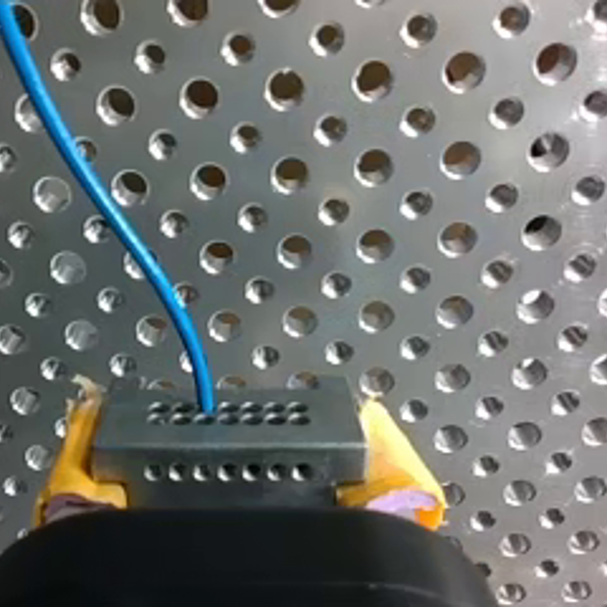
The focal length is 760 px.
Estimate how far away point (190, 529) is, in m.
0.090
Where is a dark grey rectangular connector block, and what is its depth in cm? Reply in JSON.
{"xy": [266, 453], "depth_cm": 12.2}
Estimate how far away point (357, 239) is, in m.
0.193
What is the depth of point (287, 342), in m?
0.207
